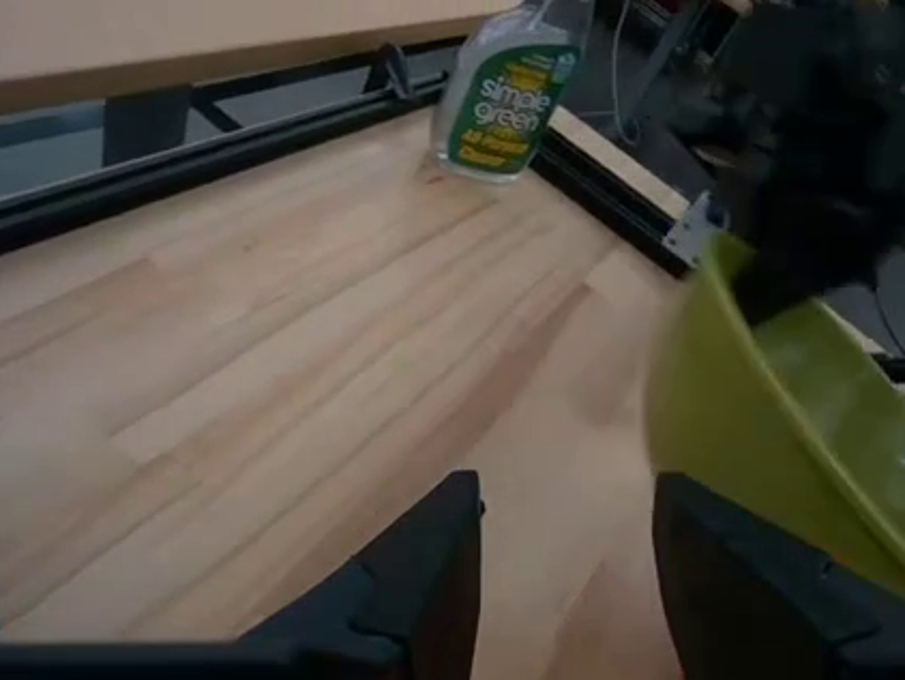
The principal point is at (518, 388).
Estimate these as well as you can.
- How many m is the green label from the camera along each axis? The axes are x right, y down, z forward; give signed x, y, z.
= [0.002, -0.277, 0.620]
